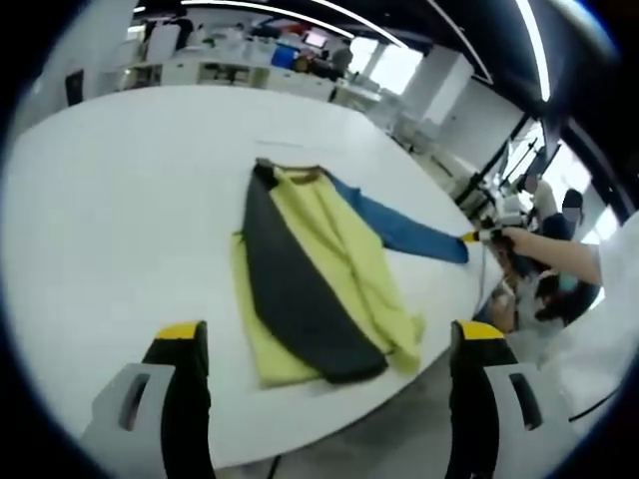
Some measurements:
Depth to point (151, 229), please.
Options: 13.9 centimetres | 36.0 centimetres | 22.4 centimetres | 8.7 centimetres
22.4 centimetres
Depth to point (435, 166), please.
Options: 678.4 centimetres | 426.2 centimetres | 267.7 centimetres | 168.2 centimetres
426.2 centimetres
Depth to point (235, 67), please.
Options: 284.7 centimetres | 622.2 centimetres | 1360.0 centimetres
284.7 centimetres
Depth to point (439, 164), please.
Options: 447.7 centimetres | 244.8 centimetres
447.7 centimetres
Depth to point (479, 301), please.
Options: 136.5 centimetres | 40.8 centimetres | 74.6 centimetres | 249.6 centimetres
40.8 centimetres
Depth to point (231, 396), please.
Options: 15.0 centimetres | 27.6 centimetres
15.0 centimetres
